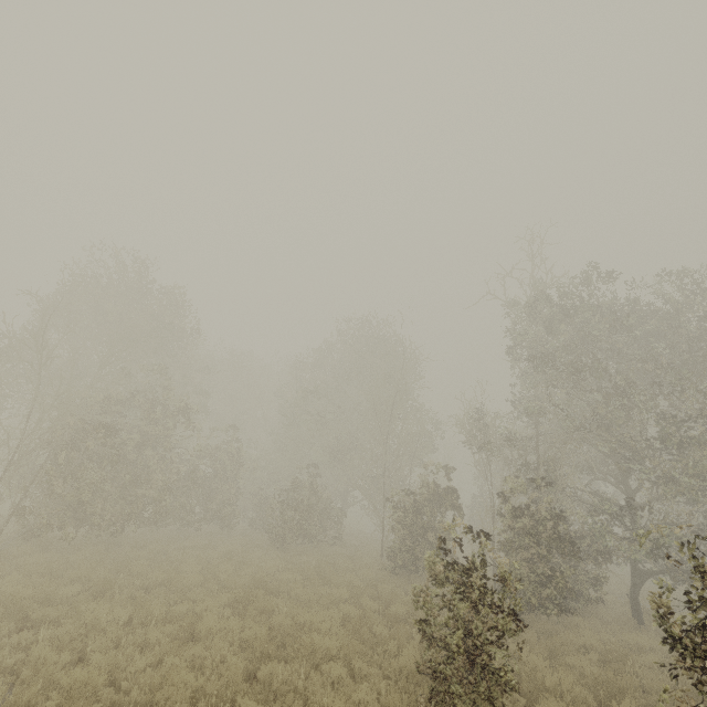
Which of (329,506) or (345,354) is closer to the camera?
(329,506)

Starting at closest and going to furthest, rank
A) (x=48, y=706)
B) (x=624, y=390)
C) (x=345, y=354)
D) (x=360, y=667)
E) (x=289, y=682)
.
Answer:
(x=48, y=706) < (x=289, y=682) < (x=360, y=667) < (x=624, y=390) < (x=345, y=354)

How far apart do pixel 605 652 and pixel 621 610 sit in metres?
7.14

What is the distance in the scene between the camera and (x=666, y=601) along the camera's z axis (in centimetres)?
429

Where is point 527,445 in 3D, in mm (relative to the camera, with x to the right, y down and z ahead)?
(8352, 4428, 16969)

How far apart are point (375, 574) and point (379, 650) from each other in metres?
8.18

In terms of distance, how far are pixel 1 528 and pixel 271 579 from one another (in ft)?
28.9

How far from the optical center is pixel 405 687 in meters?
6.89

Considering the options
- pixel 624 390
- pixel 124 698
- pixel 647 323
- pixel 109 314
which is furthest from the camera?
pixel 109 314

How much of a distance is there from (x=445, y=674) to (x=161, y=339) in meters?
20.5

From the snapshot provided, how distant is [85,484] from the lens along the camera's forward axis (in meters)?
13.1

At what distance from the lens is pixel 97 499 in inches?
531

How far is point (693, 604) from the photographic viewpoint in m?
4.47

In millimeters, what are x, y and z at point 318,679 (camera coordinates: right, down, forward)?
(-655, 6147, 6656)

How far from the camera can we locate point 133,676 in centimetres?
616

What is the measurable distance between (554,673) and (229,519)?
16.9m

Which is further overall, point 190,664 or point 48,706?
point 190,664

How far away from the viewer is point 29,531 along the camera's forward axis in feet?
45.1

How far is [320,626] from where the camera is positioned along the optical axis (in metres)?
8.77

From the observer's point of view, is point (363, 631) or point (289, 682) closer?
point (289, 682)

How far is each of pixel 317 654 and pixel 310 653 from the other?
1.03 feet

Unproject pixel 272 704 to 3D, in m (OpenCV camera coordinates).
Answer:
(-1.44, 6.20, 6.25)

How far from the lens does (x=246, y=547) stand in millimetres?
17438
